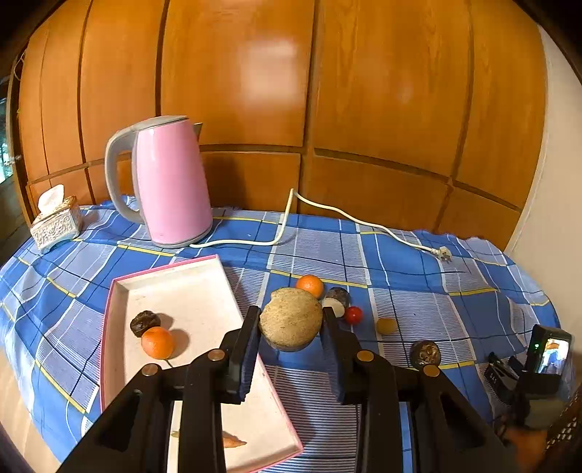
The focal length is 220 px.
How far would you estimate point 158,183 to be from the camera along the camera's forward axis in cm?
31.5

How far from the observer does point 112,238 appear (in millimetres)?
399

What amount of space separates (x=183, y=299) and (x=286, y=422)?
218 mm

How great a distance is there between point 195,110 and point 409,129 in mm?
488

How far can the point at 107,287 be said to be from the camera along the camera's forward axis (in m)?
0.29

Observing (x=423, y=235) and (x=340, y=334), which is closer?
(x=340, y=334)

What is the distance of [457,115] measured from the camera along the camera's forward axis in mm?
339

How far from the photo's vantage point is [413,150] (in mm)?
419

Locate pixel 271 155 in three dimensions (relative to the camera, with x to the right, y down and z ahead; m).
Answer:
(-0.039, -0.219, 0.469)

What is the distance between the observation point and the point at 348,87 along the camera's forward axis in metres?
0.36

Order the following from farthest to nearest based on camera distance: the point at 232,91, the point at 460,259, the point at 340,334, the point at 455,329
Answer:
the point at 460,259, the point at 232,91, the point at 455,329, the point at 340,334

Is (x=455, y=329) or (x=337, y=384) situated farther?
(x=455, y=329)

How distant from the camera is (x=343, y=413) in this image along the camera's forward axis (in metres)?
0.19

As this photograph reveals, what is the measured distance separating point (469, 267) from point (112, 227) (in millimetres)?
905

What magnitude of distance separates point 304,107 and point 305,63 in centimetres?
10.5

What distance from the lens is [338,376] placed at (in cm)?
7.0

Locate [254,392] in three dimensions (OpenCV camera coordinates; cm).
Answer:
(-3.7, 14.4, 19.8)

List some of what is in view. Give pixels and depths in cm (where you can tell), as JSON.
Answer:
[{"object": "small red fruit", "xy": [352, 315], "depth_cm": 28.2}, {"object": "dark brown fruit", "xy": [424, 353], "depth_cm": 22.5}, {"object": "pink kettle", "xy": [169, 182], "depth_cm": 32.1}, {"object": "round tan fruit", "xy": [291, 322], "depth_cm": 9.9}, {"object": "small yellow fruit", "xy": [386, 325], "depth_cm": 27.1}, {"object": "tissue box", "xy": [54, 222]}]
